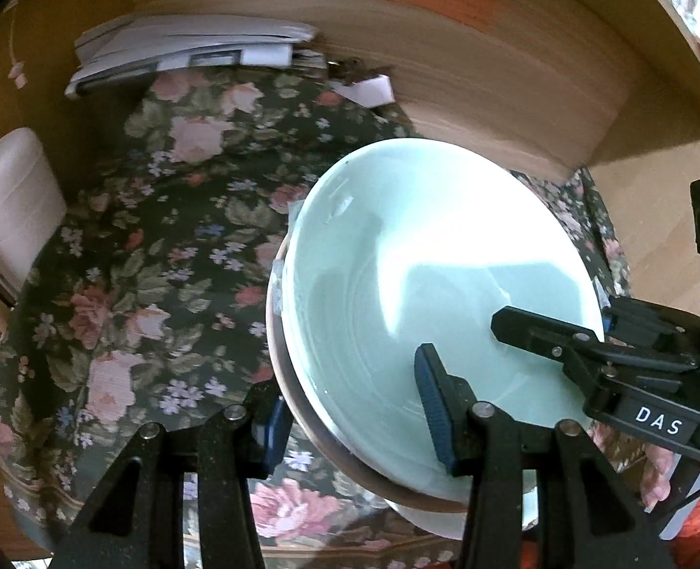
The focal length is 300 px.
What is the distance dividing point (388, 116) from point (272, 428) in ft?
1.167

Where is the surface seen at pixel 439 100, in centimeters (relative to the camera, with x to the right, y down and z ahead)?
(12.4, -25.9, 35.1)

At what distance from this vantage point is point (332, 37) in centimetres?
27.5

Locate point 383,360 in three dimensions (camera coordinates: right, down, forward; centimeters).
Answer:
(1.4, 3.1, 12.1)

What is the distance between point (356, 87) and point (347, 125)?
5.2cm

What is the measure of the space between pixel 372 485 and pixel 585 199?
593 millimetres

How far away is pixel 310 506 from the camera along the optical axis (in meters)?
0.141

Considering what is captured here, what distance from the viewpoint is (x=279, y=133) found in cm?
25.2

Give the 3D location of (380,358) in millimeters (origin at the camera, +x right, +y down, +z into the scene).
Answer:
(12, 30, 121)

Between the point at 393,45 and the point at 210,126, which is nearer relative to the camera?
the point at 210,126

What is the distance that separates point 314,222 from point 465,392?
0.244 feet

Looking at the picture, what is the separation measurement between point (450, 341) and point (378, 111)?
295mm

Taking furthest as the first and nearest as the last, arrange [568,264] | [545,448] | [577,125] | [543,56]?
[577,125] > [543,56] > [568,264] > [545,448]

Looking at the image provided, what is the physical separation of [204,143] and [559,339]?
29.8 centimetres

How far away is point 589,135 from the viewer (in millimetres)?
359

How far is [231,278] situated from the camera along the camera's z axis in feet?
0.700

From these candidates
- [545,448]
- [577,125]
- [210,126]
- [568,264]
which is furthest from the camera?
[577,125]

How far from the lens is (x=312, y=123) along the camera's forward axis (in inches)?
10.13

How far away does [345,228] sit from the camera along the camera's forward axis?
0.384 feet

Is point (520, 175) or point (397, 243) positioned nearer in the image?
point (397, 243)

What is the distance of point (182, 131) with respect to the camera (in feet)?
0.698

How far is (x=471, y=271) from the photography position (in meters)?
0.150

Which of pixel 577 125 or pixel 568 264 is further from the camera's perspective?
pixel 577 125
